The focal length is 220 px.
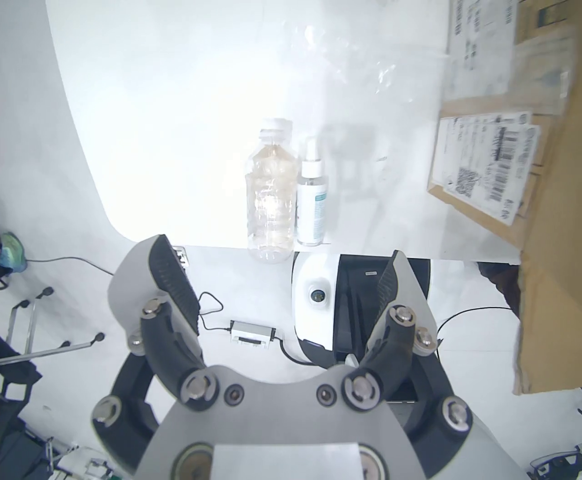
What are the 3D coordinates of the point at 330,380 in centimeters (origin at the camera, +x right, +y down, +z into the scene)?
(1.4, 4.0, 6.2)

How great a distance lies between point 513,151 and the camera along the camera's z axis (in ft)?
0.505

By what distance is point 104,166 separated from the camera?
318mm

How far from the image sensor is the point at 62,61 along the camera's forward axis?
0.249 meters

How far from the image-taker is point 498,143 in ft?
0.549

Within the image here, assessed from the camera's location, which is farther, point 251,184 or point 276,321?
point 276,321

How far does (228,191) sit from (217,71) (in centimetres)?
14.7

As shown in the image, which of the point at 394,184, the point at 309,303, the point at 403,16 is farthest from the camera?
the point at 309,303

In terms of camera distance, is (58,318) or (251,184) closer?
(251,184)

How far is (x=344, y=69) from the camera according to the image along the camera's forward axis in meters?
0.237

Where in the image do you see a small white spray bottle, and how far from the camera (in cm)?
(312,200), 27.8 cm

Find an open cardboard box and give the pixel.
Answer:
(542, 255)

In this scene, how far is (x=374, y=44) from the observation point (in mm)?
223

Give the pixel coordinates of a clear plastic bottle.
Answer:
(271, 196)

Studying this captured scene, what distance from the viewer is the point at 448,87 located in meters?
0.228

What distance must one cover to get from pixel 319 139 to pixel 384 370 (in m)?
0.272

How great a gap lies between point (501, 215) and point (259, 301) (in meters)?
1.201

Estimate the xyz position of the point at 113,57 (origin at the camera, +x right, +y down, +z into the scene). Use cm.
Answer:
(-21.1, -23.0, 24.6)

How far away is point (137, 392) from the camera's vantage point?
7.2 centimetres

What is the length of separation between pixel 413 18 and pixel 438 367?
0.321 m
